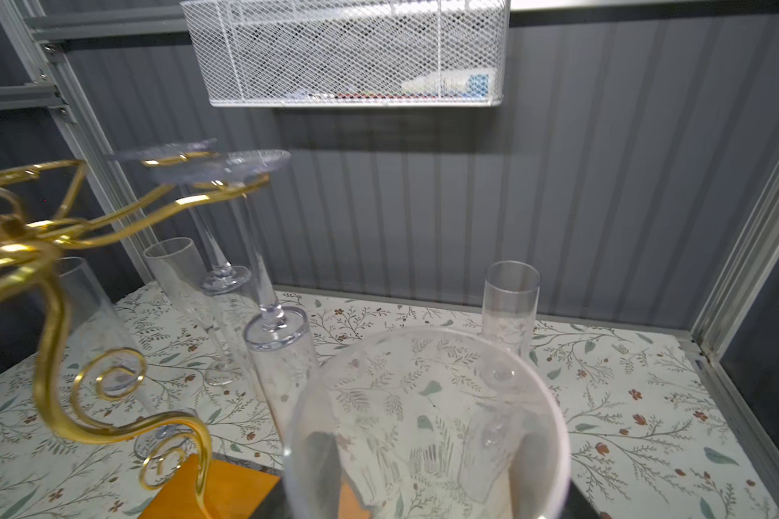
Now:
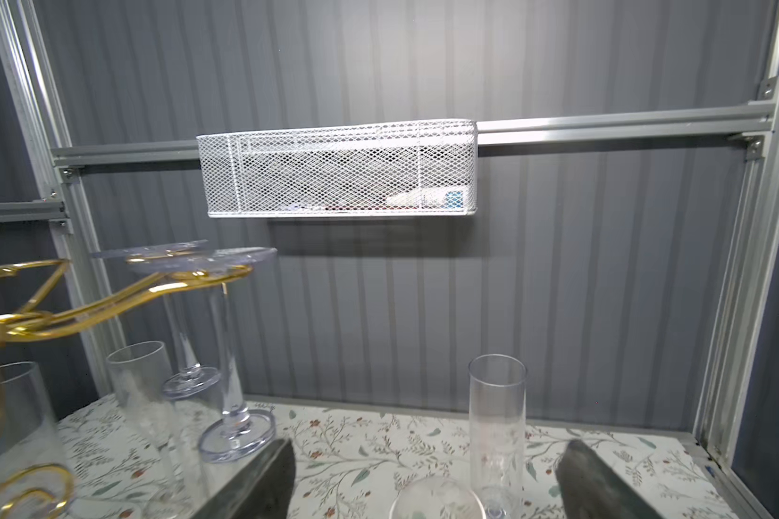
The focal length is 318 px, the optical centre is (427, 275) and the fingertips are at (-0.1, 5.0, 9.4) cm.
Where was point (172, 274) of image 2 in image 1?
[191, 182]
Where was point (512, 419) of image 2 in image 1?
[522, 315]
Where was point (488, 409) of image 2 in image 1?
[499, 305]
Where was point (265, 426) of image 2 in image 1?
[299, 321]
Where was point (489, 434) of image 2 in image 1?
[499, 327]
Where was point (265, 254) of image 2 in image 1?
[279, 160]
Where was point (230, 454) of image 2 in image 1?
[272, 344]
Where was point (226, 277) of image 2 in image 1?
[245, 188]
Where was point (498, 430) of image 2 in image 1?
[508, 323]
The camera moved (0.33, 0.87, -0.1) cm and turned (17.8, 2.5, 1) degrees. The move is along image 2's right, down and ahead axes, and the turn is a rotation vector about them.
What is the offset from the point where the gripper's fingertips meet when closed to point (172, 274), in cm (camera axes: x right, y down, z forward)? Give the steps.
Same point in image 1: (191, 182)
Lens distortion: small, but non-square pixels can throw off triangulation
Estimated depth ~ 15.2 cm
Right of the camera = (x - centre x) * depth / focal length = (172 - 427) * 15.2 / 318 = -12.2 cm
Down from the camera = (y - centre y) * depth / focal length = (274 - 275) * 15.2 / 318 = 0.0 cm
Offset = (right, down, depth) - fingertips = (-12.2, 0.0, 15.2) - (-0.1, 5.0, 9.4) = (-12.1, -5.0, 5.8) cm
Between the fingers? no
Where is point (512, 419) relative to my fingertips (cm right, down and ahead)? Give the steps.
Same point in image 1: (522, 315)
Lens distortion: small
With the camera's turn undone = (522, 315) rotated by (-17.8, -2.5, -1) degrees = (517, 420)
Disparity in x = 517 - 512 = 5 px, too small to triangulate
Estimated depth ~ 24.4 cm
Right of the camera ~ 6.6 cm
Down from the camera ~ 10.4 cm
Offset = (right, down, depth) - fingertips = (6.6, 10.4, 24.4) - (-0.1, 5.0, 9.4) = (6.7, 5.4, 15.0) cm
Between the fingers? no
